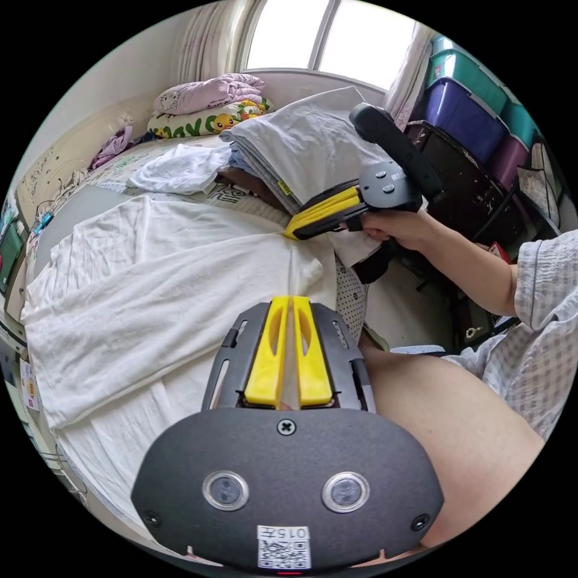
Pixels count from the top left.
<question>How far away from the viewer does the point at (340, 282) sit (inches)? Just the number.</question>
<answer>9.4</answer>
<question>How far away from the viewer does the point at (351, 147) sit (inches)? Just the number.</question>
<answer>8.4</answer>
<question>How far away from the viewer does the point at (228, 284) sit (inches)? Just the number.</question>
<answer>7.2</answer>
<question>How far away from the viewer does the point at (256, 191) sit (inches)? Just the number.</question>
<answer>12.5</answer>
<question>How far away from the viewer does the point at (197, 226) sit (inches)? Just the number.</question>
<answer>9.7</answer>
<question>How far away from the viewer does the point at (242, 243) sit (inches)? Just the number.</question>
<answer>8.1</answer>
